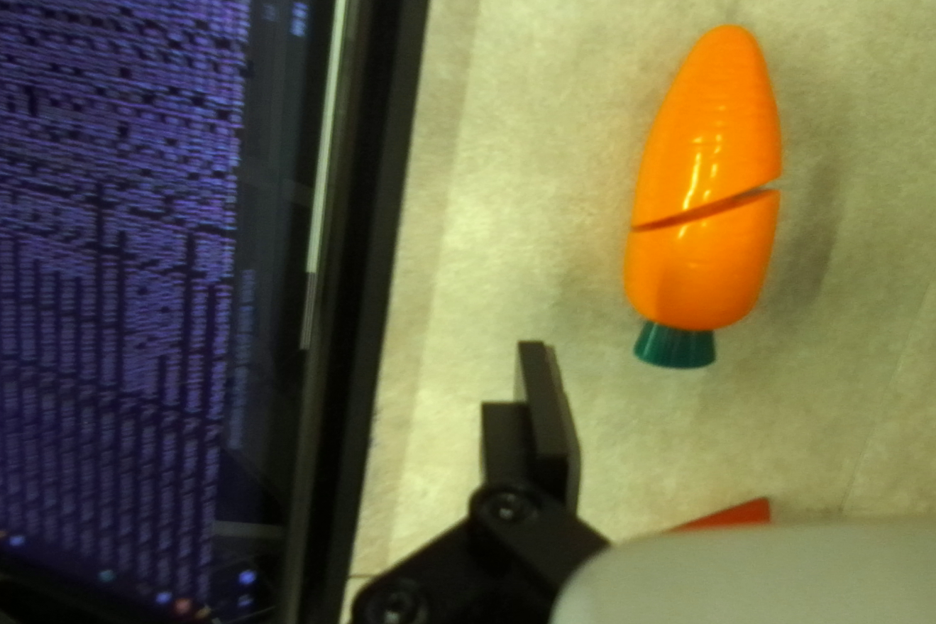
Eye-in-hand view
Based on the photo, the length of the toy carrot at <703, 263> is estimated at 8 centimetres.
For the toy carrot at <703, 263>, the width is 3 centimetres.
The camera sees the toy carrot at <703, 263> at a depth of 18 centimetres.
